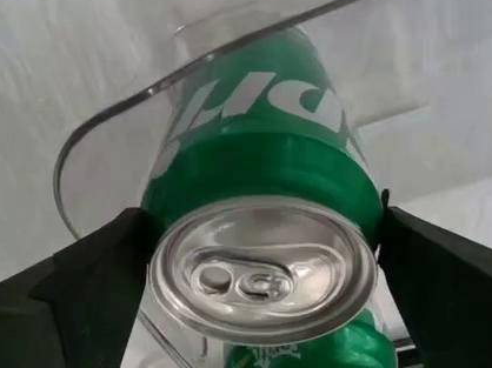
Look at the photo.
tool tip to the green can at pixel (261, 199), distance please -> 26mm
